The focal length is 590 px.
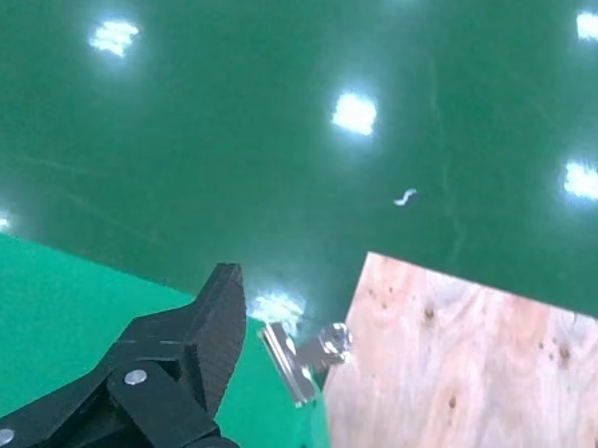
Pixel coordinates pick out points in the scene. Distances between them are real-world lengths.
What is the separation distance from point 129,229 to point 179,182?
68 millimetres

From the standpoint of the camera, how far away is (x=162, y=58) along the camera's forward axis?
27.50 inches

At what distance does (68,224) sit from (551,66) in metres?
0.568

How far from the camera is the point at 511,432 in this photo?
470 mm

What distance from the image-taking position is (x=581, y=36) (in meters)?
0.714

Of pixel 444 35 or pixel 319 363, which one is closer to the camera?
pixel 319 363

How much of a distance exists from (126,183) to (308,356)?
0.253 m

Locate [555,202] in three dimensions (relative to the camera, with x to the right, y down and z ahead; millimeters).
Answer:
(273, -23, 587)

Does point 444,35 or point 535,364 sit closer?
point 535,364

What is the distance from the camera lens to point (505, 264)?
55.3 centimetres

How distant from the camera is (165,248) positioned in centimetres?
57.3

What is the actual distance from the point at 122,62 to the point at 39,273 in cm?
26.3

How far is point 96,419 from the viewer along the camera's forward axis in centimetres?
10.4

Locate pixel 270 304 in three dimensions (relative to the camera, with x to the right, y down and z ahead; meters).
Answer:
(-0.024, 0.074, 0.544)

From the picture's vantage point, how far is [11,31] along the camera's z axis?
721mm

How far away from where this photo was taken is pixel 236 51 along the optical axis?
703 millimetres

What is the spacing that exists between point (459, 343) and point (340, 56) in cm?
36.9

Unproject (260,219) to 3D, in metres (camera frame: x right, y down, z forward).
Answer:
(-0.035, -0.003, 0.588)

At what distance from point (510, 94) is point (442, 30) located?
12.5 cm

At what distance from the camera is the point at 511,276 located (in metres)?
0.546
